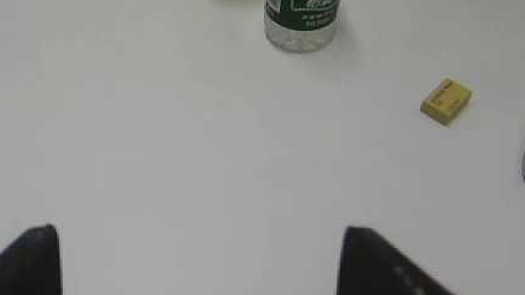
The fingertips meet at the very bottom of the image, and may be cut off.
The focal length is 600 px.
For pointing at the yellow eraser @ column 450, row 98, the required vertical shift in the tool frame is down.
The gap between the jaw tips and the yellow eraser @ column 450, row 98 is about 37.9 cm.
